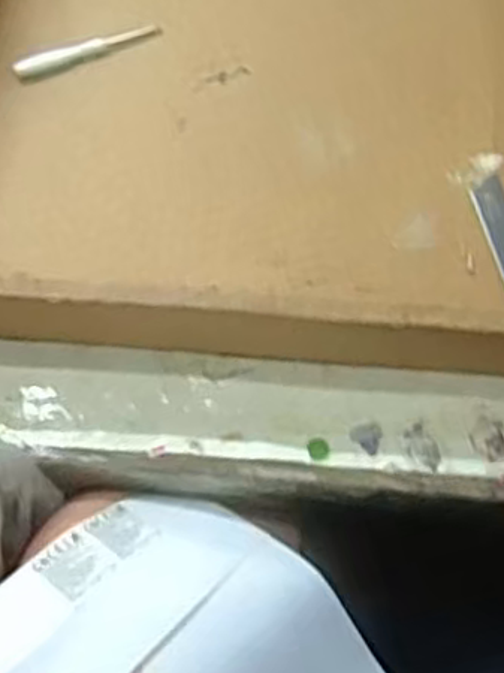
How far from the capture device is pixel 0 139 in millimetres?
513

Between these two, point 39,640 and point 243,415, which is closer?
point 39,640

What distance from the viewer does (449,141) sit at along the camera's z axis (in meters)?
0.505

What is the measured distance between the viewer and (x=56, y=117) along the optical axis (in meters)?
0.521

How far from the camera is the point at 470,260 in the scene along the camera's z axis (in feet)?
1.553

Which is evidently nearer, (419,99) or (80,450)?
(80,450)

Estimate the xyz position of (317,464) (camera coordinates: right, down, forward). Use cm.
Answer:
(3.1, 6.0, 44.5)

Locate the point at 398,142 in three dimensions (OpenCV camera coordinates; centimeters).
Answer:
(7.9, -10.5, 50.5)

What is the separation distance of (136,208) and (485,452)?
0.216 meters

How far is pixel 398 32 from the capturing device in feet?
1.760

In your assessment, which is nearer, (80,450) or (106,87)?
(80,450)

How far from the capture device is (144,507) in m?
0.452

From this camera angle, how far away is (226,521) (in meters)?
0.454

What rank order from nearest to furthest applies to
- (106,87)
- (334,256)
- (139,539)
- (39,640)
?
(39,640)
(139,539)
(334,256)
(106,87)

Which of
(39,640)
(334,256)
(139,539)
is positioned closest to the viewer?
(39,640)

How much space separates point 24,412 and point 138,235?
0.105 meters

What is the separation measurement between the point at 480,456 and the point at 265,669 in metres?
0.138

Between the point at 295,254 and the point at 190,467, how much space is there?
0.119m

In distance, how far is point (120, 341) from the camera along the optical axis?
1.543 feet

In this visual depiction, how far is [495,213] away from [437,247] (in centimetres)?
3.8

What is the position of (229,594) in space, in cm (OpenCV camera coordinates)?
(-1.0, 11.7, 43.3)

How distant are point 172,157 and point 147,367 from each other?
12.1 centimetres

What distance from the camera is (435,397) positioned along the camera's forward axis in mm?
454
